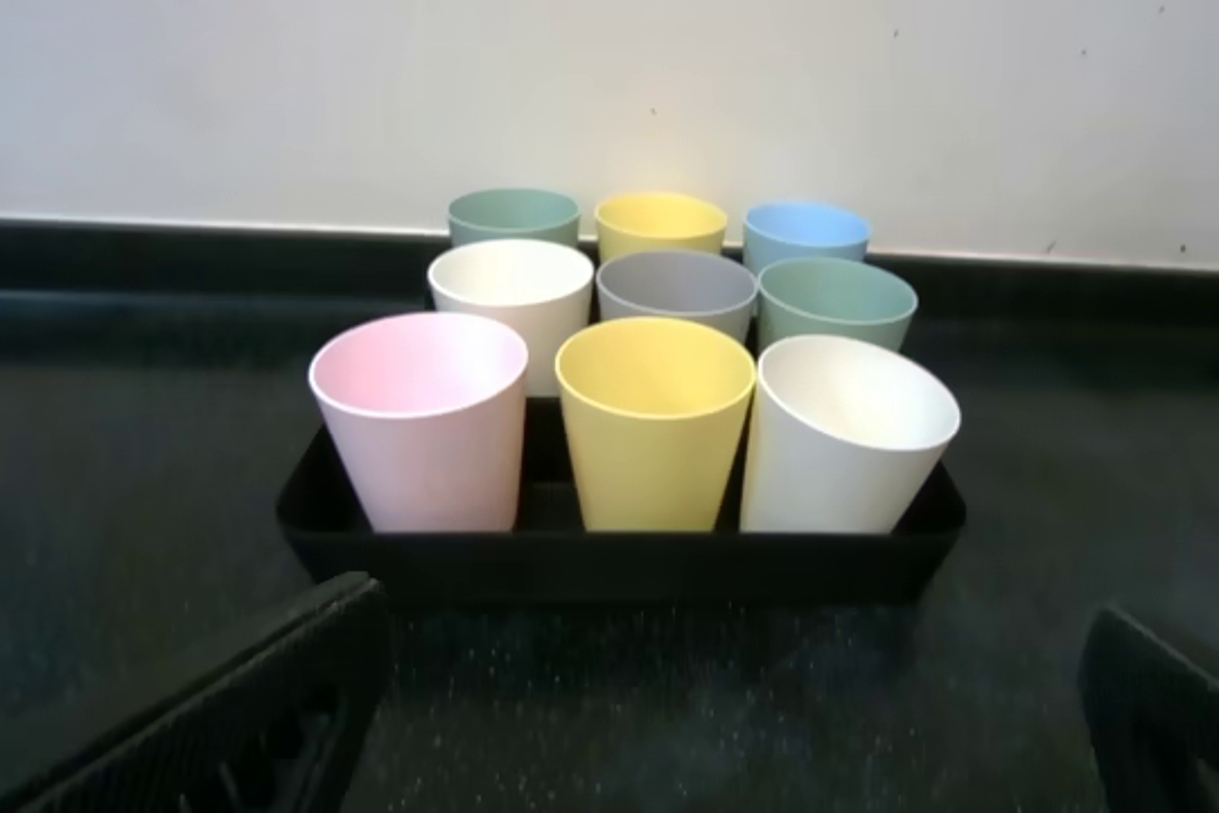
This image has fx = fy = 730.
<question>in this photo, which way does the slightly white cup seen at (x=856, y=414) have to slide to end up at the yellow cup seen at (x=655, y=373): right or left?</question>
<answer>left</answer>
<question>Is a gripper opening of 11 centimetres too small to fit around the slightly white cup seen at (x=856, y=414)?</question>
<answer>nope</answer>
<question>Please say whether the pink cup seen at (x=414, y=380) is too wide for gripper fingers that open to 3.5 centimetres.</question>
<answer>yep</answer>
